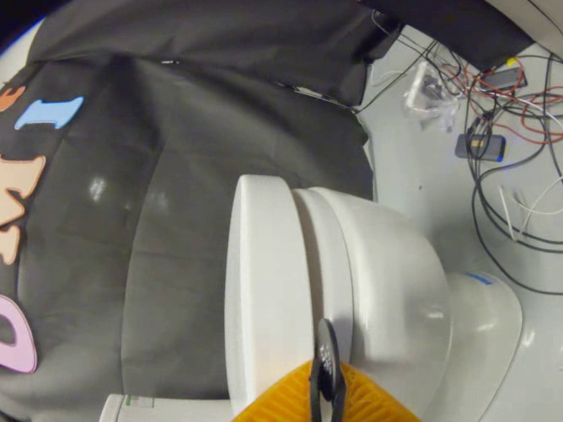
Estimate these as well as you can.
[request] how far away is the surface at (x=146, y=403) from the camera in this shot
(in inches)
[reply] 15.1 in
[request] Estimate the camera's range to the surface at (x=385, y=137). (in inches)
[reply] 31.2 in
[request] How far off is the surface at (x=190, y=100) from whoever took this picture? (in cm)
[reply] 85.8 cm
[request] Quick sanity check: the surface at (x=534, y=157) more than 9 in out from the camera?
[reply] Yes
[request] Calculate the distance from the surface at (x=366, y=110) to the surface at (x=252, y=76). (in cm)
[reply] 45.7 cm
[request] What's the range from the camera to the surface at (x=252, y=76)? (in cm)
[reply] 94.1 cm
